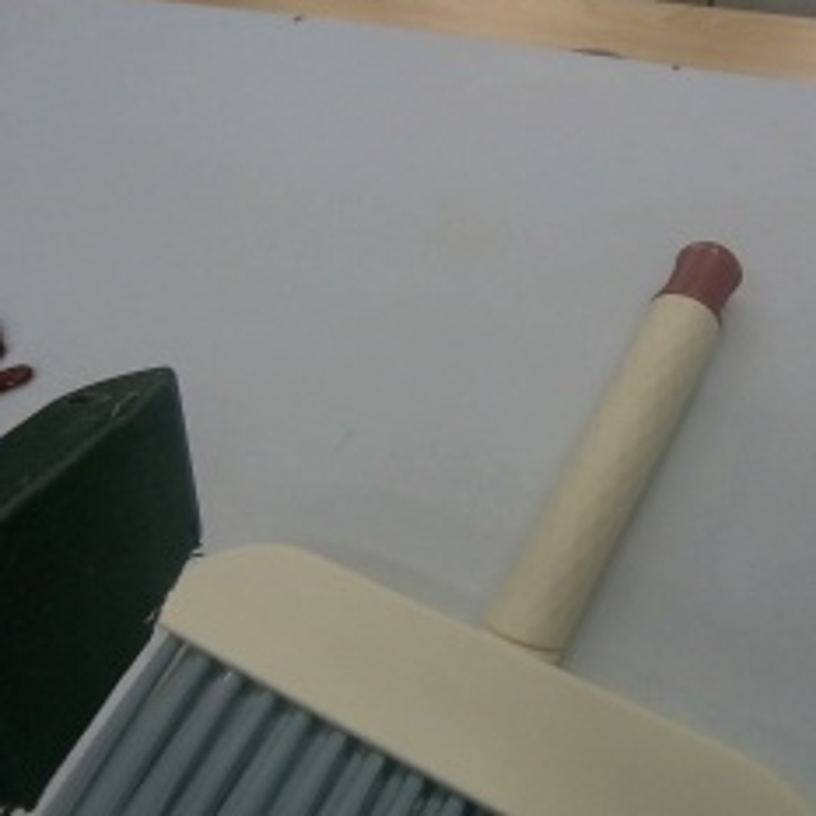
<question>Estimate the distance that separates the brush @ (316, 702) and the handle @ (544, 593). I need it in mm. Just the number.</question>
<answer>60</answer>
<question>Work out how far the brush @ (316, 702) is from the camera's viewpoint. I need it in mm. Just the number.</question>
<answer>178</answer>
<question>Can I get the width of the handle @ (544, 593), in mm? Just the number.</question>
<answer>21</answer>
<question>How far does the handle @ (544, 593) lie from the point of view of this shot, in mm? Just the number.</question>
<answer>192</answer>
